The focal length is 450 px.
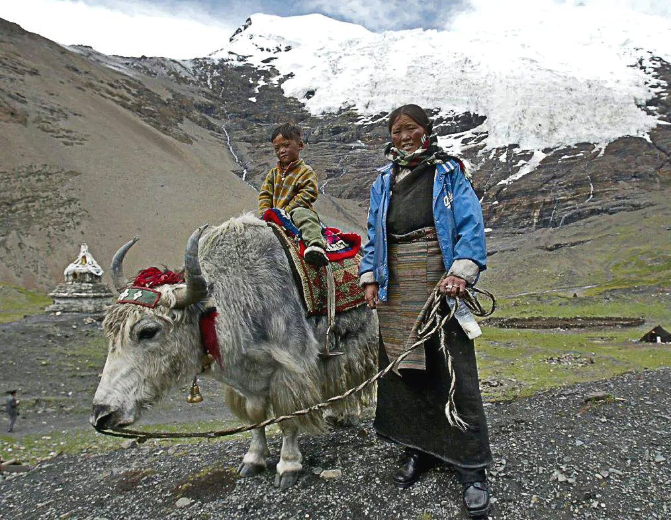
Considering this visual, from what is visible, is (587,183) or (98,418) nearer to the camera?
(98,418)

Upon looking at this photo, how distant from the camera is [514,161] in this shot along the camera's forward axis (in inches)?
2584

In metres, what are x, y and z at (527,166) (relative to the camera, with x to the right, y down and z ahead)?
(27.15, -13.18, 63.81)

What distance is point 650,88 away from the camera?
73062mm

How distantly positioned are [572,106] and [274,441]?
263ft

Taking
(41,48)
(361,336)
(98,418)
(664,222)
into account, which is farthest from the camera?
(41,48)

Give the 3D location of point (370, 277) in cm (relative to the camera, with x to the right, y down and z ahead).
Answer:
(26, 13, 332)

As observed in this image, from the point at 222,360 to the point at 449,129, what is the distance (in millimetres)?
82937

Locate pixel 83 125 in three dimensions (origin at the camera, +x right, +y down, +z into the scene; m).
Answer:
(-29.02, -15.48, 52.06)

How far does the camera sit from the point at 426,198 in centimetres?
308

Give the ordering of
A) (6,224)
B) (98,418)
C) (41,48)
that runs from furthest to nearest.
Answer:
(41,48), (6,224), (98,418)

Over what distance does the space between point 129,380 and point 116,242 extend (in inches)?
1556

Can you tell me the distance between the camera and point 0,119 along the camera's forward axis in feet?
149

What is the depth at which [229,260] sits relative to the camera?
3.49m

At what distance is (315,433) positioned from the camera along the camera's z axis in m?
3.69

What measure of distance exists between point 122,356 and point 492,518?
8.35ft

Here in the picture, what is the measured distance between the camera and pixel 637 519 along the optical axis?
2.73 meters

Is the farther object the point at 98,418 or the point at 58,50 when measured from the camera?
the point at 58,50

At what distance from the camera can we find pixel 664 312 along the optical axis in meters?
18.5

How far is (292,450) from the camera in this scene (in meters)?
3.63

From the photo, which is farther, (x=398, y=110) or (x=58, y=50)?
(x=58, y=50)

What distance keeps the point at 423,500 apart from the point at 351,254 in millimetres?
2222

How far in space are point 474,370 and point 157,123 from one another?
244ft
